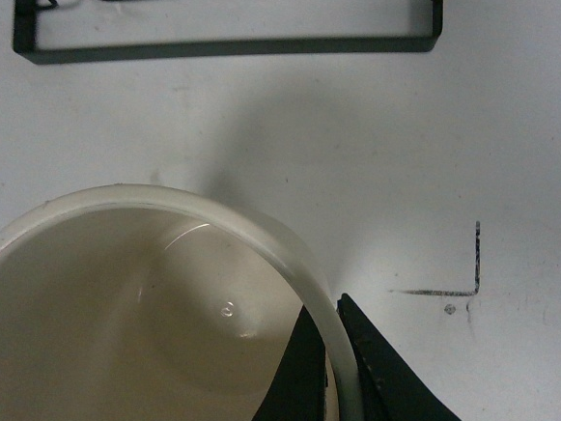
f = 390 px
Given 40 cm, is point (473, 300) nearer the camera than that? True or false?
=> True.
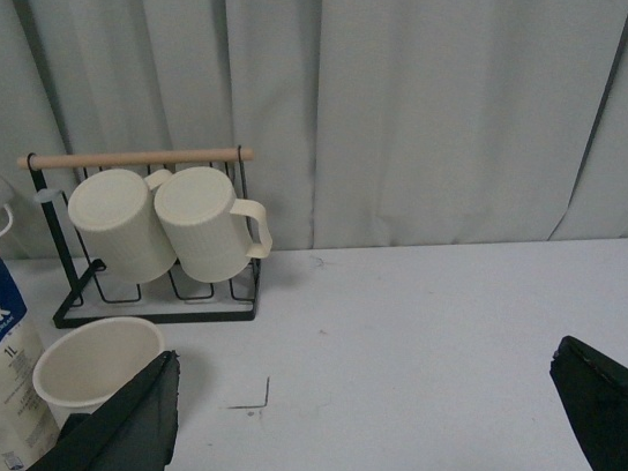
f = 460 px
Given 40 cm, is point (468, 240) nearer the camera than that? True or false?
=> False.
